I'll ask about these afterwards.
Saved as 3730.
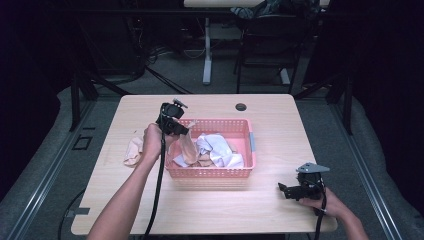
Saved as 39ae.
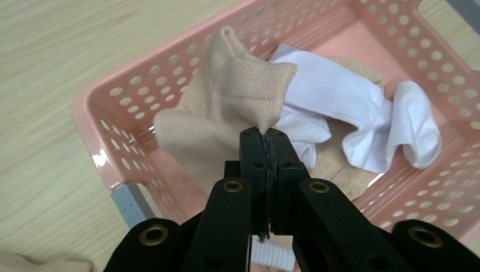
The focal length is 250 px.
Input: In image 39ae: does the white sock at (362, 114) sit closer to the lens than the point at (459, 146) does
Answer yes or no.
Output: Yes.
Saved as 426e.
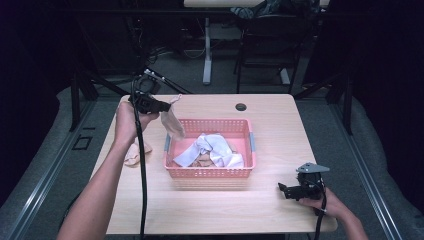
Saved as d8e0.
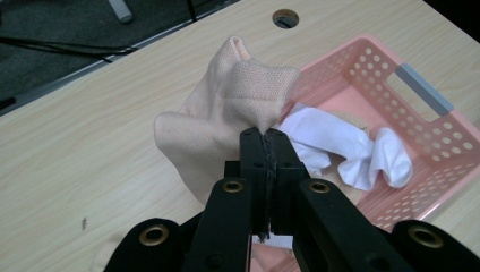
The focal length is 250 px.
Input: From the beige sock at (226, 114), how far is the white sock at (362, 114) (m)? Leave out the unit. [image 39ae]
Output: 0.117
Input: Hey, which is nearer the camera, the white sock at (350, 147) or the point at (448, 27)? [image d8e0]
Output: white sock at (350, 147)
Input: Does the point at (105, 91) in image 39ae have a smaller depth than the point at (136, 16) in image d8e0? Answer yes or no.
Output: Yes.
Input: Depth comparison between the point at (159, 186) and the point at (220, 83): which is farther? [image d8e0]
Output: point at (159, 186)
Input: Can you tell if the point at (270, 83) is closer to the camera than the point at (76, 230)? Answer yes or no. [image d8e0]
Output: Yes.
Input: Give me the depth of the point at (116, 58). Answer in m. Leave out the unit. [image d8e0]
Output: 1.186
